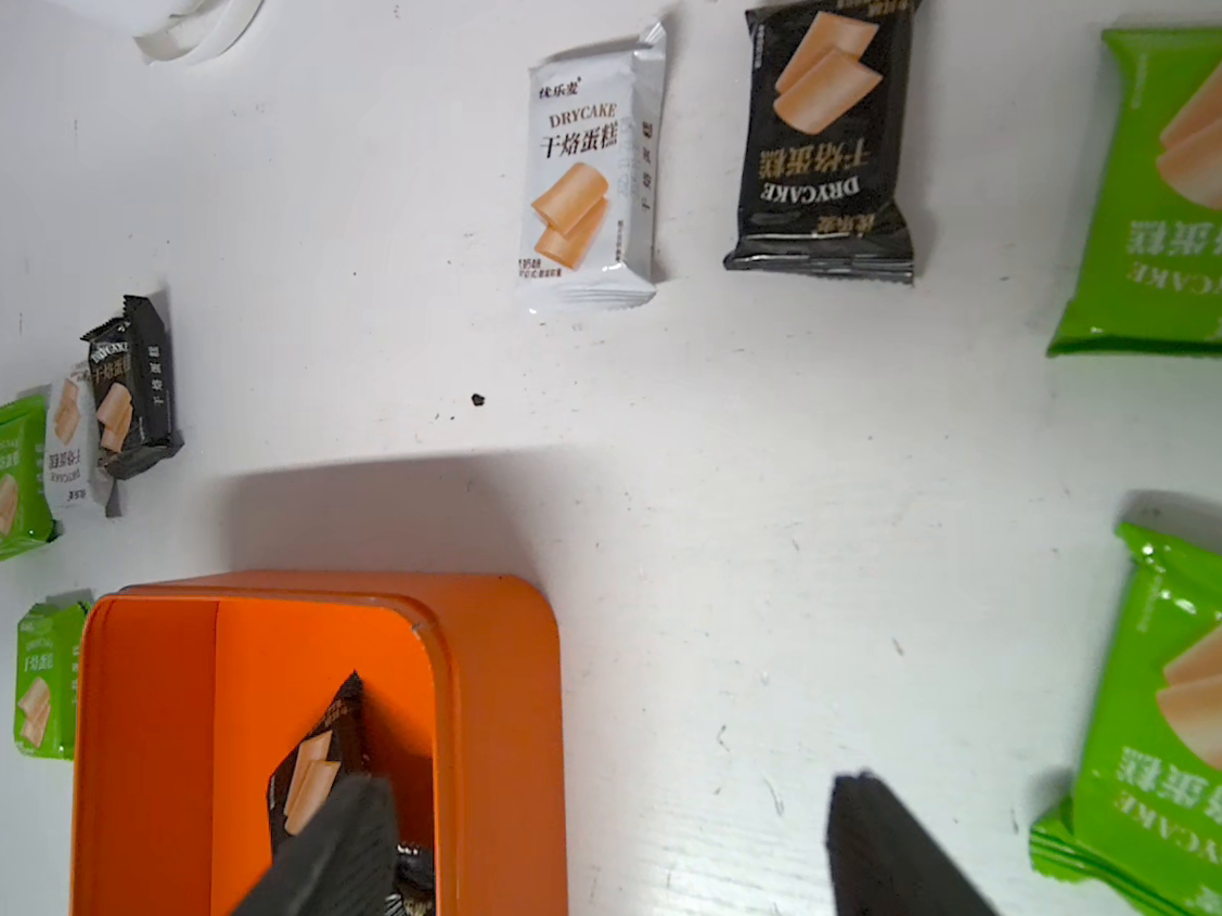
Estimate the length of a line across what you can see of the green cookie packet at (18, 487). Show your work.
Real size ≈ 8.0 cm
Endpoints: (12, 402), (23, 552)
Apparent size = √((23 − 12)² + (552 − 402)²) = 150 px
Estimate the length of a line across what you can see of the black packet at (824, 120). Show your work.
Real size ≈ 4.2 cm
Endpoints: (749, 114), (902, 127)
Apparent size = √((902 − 749)² + (127 − 114)²) = 154 px
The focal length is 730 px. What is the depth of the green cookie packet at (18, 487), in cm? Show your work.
Distance = focal length × real size ÷ apparent size = 730 × 8.0 ÷ 150 = 38.9 cm
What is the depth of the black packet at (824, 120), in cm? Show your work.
Distance = focal length × real size ÷ apparent size = 730 × 4.2 ÷ 154 = 19.9 cm
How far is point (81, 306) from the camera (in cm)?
41.5
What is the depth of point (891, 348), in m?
0.204
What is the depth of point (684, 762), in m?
0.223
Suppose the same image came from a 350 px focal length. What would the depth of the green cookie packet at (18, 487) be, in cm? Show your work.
Distance = focal length × real size ÷ apparent size = 350 × 8.0 ÷ 150 = 18.7 cm
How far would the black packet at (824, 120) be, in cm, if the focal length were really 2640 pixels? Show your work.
Distance = focal length × real size ÷ apparent size = 2640 × 4.2 ÷ 154 = 72.0 cm
